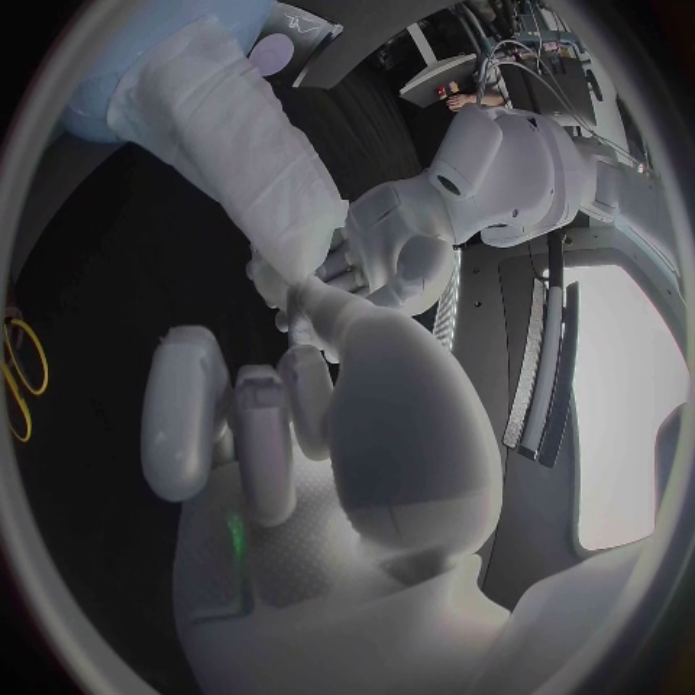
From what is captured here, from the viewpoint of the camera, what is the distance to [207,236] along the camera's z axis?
1.426ft

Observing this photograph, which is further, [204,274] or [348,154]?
[348,154]

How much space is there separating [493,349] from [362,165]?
1579mm

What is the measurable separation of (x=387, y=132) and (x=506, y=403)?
6.818 feet

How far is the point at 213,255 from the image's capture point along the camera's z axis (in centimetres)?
45.4

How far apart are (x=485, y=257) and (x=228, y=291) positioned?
111.68 inches

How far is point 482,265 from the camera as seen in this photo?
2.014 m

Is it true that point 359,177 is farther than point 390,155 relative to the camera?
No

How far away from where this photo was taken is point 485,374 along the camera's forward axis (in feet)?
4.487

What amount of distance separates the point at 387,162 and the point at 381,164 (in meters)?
0.131

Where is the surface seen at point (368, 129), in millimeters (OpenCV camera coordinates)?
(193, -1291, 1093)

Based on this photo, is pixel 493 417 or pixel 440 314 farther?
pixel 440 314

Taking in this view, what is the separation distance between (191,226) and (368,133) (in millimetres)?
1349

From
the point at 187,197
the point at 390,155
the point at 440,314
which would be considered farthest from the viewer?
the point at 440,314

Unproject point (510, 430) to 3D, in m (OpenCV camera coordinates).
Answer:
(0.382, 0.152, 0.331)

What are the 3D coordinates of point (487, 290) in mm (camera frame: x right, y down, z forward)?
(1611, -506, 1785)

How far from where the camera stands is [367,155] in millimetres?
1065

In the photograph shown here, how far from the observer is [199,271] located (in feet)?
1.391

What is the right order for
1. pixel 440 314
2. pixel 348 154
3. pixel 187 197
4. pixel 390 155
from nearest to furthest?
pixel 187 197, pixel 348 154, pixel 390 155, pixel 440 314

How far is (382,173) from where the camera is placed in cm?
121.7

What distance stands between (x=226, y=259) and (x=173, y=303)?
0.597 feet

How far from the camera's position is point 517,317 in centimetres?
140.8

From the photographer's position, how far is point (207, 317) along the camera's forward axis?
0.448 metres
